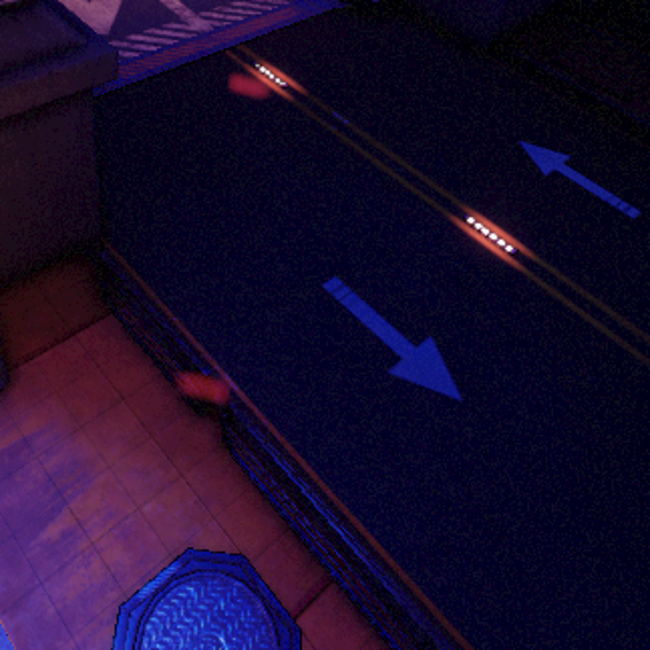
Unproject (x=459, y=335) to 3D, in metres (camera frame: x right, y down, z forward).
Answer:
(2.24, 0.06, 11.76)

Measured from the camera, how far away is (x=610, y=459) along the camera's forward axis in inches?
434

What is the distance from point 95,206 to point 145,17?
834 centimetres

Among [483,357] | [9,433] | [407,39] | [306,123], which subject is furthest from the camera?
[407,39]

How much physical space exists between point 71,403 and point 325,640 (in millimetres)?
4465

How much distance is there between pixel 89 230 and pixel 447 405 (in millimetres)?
6544

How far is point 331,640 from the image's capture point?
8.45 meters

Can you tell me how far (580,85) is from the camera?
1714 centimetres

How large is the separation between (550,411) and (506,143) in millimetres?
6913

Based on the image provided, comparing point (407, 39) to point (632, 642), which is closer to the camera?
point (632, 642)

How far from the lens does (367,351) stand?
11.1 meters

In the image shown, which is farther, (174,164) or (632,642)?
(174,164)

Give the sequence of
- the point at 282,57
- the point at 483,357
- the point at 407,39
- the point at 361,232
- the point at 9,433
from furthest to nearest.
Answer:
the point at 407,39
the point at 282,57
the point at 361,232
the point at 483,357
the point at 9,433

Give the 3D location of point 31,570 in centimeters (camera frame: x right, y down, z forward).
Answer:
(-360, 292, 798)

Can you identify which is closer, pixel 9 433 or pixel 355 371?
pixel 9 433

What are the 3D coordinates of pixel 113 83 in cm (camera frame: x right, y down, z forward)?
(-488, -559, 1370)

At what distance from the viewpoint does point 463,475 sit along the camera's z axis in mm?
10285

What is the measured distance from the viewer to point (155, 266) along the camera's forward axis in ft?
36.6

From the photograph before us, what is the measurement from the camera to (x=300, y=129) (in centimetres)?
1416

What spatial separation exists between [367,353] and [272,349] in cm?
158

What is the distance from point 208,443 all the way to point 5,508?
2767 millimetres

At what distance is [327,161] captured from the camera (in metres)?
13.7

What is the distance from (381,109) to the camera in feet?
49.8
